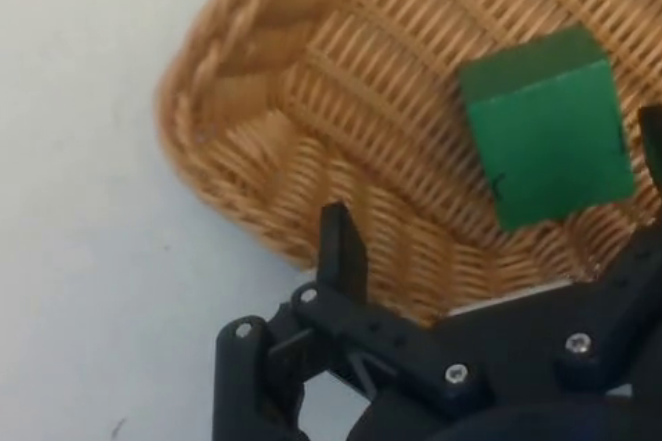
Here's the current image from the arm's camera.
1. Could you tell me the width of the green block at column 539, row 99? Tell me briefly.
I'd put it at 47 millimetres.
